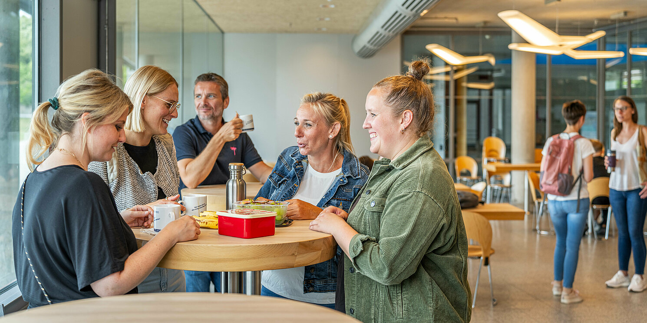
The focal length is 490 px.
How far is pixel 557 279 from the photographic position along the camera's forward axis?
4195 millimetres

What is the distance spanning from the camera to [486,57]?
27.2 feet

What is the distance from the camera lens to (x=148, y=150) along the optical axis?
7.21 ft

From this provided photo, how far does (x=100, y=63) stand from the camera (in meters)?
3.02

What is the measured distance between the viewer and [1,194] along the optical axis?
94.8 inches

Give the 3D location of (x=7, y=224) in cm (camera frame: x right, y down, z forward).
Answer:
(-161, 32, 248)

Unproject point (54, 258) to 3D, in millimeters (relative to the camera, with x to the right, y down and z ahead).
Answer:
(-729, 263, 1327)

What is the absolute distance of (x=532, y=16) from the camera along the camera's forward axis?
9266mm

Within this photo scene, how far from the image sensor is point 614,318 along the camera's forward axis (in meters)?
3.63

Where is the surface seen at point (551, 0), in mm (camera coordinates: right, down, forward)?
(3772, -2675, 8102)

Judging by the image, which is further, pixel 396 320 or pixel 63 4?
pixel 63 4

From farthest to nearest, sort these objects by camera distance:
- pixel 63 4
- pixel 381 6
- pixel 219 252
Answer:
pixel 381 6
pixel 63 4
pixel 219 252

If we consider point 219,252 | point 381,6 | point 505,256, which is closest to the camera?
point 219,252

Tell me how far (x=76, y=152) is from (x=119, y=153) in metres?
0.56

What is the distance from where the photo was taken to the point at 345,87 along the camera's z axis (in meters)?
10.2

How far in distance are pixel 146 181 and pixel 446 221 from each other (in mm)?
1306

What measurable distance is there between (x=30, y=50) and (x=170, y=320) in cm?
220

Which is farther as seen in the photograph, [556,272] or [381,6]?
[381,6]

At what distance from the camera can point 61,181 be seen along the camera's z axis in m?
1.31

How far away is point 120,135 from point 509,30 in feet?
33.5

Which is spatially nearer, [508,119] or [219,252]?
[219,252]

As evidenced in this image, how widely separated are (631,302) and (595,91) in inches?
296

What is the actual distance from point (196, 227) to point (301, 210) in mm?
514
